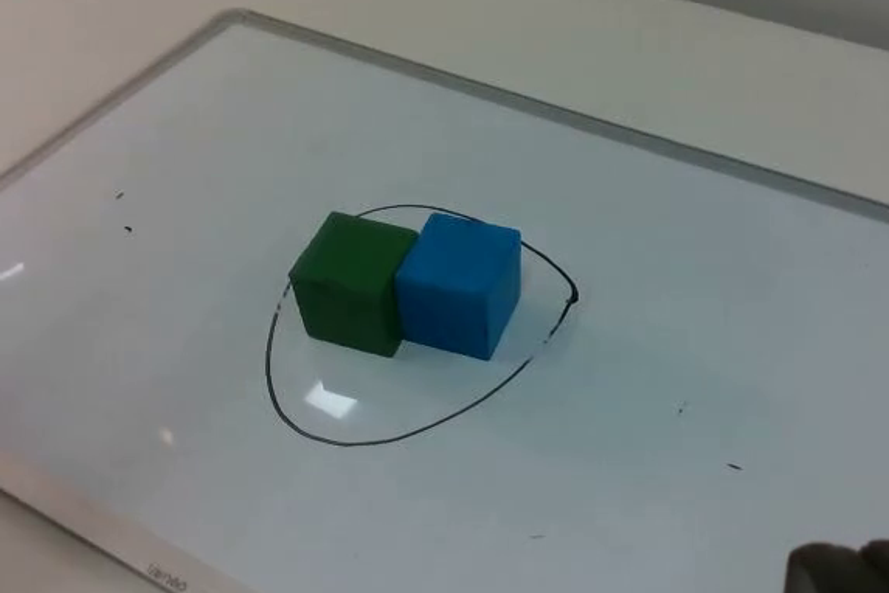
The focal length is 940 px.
how wide would u say the green cube seen at (343, 275) is
Answer in millimeters.

Roughly 52 mm.

